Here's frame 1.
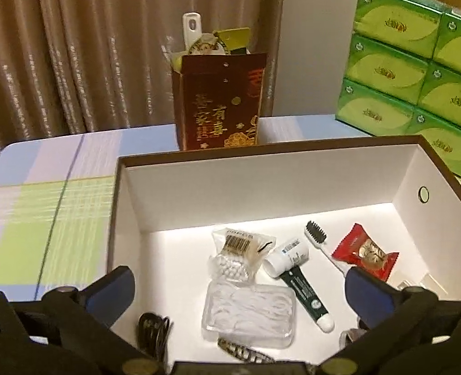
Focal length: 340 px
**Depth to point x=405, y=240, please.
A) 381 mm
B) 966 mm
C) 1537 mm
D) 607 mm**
A) 381 mm

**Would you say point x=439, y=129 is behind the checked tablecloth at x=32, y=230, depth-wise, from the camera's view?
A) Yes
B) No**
A) Yes

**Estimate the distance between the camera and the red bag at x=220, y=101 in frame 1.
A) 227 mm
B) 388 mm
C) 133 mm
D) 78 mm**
B) 388 mm

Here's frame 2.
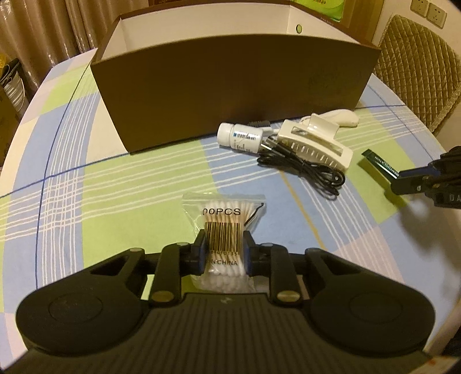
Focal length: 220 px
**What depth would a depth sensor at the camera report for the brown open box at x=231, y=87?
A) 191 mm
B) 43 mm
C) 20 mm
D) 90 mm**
A) 191 mm

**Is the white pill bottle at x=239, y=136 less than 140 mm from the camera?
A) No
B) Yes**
A) No

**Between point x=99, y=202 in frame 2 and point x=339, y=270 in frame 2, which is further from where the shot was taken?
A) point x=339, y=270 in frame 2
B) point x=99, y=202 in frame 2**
B) point x=99, y=202 in frame 2

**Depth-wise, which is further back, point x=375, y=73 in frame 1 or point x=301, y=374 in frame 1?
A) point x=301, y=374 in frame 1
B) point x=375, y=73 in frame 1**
B) point x=375, y=73 in frame 1

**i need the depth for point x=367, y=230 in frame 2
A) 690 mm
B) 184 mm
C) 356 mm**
B) 184 mm

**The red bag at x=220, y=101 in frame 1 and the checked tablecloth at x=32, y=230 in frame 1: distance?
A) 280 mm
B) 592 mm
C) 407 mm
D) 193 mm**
A) 280 mm

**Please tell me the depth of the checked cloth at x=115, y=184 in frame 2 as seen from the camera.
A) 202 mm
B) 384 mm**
A) 202 mm

